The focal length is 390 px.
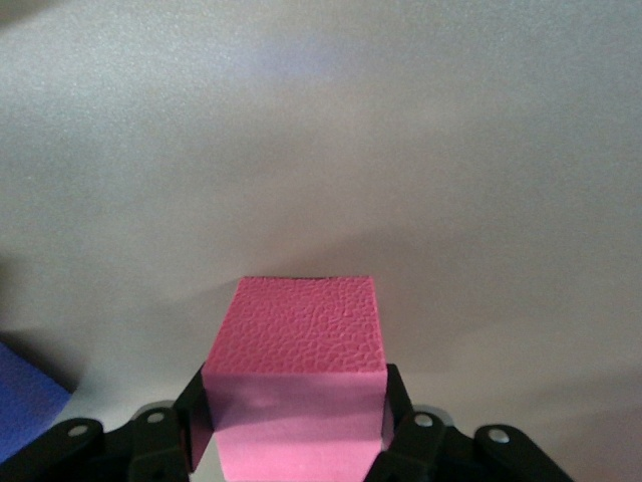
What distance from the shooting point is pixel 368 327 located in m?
0.14

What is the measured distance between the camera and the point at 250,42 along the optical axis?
0.13 meters

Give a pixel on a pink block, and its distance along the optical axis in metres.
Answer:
(299, 332), 0.140 metres

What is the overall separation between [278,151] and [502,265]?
10.9 cm

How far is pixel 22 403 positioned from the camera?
0.19 m

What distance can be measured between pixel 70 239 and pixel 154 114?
0.07 meters

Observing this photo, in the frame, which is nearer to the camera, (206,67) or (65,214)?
(206,67)

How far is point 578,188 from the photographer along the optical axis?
155mm

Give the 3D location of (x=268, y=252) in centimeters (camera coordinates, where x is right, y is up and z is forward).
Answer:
(-2.5, -0.3, 17.2)

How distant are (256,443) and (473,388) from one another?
12.5 cm

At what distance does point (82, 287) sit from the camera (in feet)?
0.60

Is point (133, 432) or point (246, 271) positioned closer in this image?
point (133, 432)

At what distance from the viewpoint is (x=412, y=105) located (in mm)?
142

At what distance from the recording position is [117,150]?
6.00 inches

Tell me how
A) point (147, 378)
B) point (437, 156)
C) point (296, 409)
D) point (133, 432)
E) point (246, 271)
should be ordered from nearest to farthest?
point (133, 432) < point (296, 409) < point (437, 156) < point (246, 271) < point (147, 378)

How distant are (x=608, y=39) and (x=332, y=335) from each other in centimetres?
13.8

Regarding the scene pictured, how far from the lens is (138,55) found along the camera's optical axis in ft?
0.45

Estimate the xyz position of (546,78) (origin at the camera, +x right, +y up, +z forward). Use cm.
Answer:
(7.9, 5.9, 13.7)
